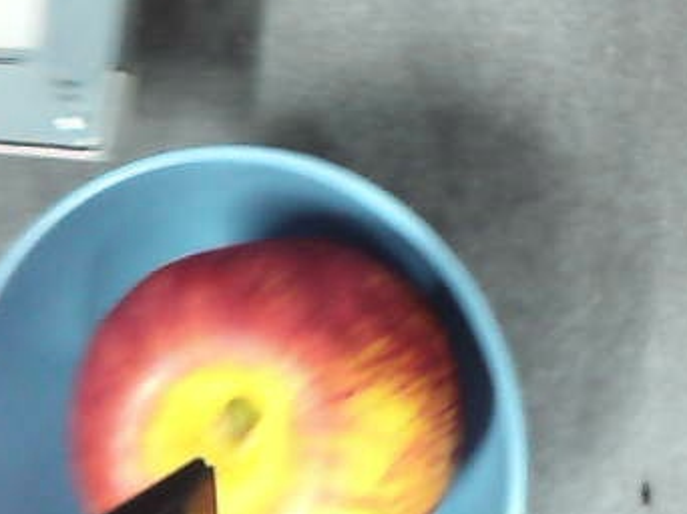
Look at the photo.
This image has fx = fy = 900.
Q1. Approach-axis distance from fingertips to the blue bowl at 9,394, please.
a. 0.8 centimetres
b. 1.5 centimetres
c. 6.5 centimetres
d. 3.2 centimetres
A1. c

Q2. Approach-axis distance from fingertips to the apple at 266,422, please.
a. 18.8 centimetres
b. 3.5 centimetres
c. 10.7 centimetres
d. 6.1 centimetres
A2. b

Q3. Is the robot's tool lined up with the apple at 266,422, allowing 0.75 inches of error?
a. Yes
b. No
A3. b

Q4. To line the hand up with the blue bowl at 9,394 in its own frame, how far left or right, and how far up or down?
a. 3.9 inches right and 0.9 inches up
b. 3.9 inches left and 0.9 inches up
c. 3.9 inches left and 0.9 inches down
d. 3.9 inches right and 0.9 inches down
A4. c

